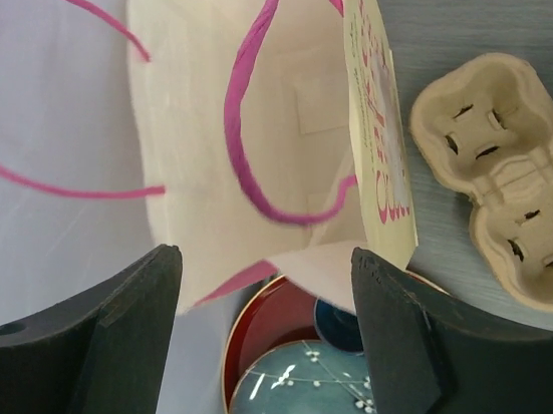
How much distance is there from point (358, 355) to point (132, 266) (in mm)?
338

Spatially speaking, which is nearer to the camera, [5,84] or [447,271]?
[5,84]

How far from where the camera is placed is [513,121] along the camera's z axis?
0.346 meters

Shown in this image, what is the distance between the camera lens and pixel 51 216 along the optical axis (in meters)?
0.196

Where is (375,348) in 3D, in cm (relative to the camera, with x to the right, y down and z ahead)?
(2.9, 4.1, 11.5)

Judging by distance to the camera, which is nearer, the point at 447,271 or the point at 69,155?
the point at 69,155

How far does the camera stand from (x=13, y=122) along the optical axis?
0.167m

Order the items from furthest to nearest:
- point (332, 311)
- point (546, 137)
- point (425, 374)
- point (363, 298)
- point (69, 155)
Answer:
point (332, 311), point (546, 137), point (69, 155), point (363, 298), point (425, 374)

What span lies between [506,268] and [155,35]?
31.0cm

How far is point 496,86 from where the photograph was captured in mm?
344

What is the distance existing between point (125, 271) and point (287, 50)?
0.373 m

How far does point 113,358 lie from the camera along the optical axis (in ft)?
0.280

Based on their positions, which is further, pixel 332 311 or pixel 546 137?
pixel 332 311

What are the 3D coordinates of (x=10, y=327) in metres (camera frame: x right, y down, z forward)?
(-0.052, 0.023, 0.075)

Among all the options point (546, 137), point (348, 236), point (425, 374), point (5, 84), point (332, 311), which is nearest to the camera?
point (425, 374)

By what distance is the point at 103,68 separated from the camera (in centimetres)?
20.7

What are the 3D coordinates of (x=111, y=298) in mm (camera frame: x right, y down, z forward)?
(-39, 21, 92)

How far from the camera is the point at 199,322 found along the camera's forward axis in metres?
0.380

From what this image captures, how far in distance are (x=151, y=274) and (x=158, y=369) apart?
3.0 centimetres

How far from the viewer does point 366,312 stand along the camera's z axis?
0.410 feet

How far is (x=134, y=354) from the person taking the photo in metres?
0.098

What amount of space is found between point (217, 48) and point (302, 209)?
0.198 metres

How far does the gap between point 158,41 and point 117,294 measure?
17.9 centimetres
